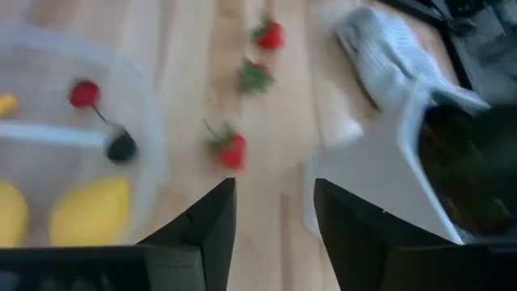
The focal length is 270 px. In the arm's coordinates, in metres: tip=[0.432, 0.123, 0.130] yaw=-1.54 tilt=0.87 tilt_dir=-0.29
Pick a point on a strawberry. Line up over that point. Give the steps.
Strawberry: pixel (268, 35)
Where the gripper would land: (213, 233)
Error right in the image ≈ 0.046 m
Error up in the image ≈ 0.232 m
Image right, in the arm's axes = (cos(yaw), sin(yaw)) = (cos(-1.54), sin(-1.54)) = (0.031, -1.000)
Image up, in the arm's axes = (-sin(yaw), cos(yaw)) = (1.000, 0.031)
Move = error right * image right + error up * image up = 0.046 * (0.031, -1.000) + 0.232 * (1.000, 0.031) = (0.233, -0.039) m
Target = tip + move = (0.432, 0.123) + (0.233, -0.039) = (0.665, 0.084) m
Length of the move = sqrt(0.233^2 + (-0.039)^2) = 0.236 m
Lined up before moving (within 0.02 m)? 0.236 >= 0.02, so no
